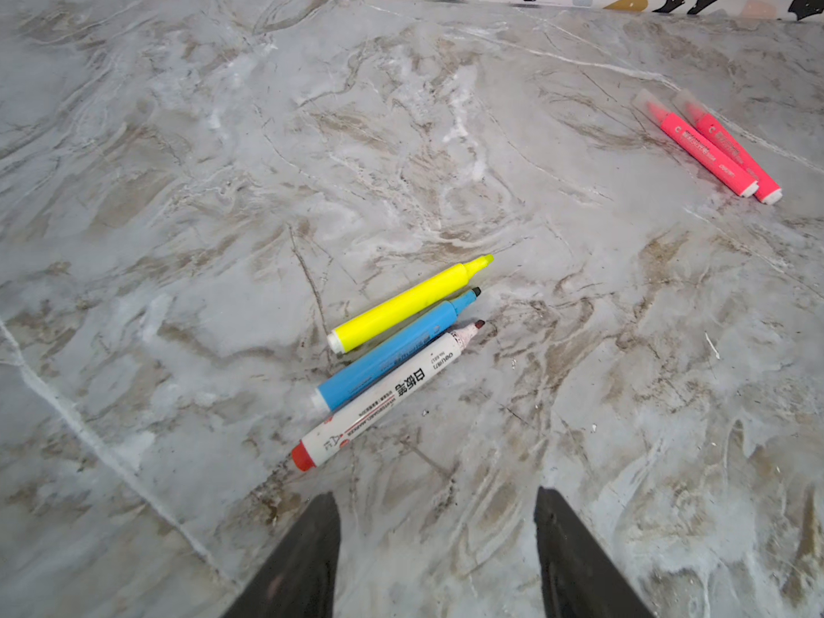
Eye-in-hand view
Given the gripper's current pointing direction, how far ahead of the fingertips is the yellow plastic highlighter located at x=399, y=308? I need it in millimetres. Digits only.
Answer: 150
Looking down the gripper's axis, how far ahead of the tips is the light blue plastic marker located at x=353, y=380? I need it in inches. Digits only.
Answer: 4.4
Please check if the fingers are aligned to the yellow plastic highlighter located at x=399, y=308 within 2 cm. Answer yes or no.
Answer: No
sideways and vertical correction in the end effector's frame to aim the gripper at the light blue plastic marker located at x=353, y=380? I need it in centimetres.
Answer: left by 5.0, down by 5.2
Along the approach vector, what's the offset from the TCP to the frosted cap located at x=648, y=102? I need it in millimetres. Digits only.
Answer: 353
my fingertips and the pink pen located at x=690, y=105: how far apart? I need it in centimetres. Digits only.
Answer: 43.6
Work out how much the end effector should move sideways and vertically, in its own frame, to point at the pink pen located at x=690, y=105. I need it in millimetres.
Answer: right by 245, up by 70
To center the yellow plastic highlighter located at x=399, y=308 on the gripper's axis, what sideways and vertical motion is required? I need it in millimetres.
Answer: left by 27, down by 31
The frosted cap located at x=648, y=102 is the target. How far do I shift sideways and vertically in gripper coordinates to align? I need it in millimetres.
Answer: right by 202, up by 72
